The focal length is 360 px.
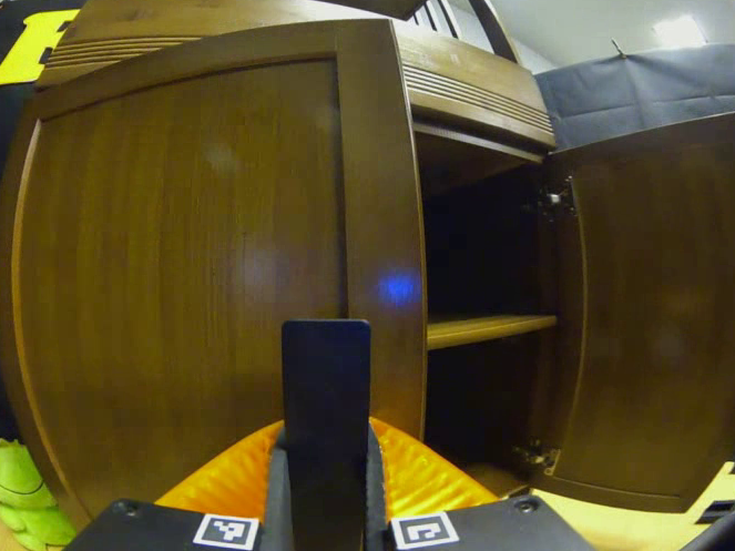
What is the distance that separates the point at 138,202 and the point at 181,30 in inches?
8.25

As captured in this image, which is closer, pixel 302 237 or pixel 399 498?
pixel 399 498

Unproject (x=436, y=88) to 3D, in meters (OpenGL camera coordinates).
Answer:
(0.077, 0.215, -0.312)

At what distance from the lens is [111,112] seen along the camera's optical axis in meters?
0.152

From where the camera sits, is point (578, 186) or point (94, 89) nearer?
point (94, 89)

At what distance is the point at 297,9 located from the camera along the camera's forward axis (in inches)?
10.10

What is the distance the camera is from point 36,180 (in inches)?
6.08

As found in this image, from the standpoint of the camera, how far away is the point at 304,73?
5.99 inches

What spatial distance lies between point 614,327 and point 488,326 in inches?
6.37

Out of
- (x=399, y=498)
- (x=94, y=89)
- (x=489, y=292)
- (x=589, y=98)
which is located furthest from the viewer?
(x=589, y=98)

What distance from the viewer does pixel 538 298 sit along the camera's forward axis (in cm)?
43.8

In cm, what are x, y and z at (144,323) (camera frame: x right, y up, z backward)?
(-11.3, -2.9, -15.5)

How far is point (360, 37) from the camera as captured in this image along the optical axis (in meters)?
0.150

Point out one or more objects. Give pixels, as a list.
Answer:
- green toy [17, 486]

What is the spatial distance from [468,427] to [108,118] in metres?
0.679

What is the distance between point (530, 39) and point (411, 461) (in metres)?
3.227

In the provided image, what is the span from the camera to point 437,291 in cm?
64.6

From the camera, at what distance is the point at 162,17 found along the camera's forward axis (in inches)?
7.76
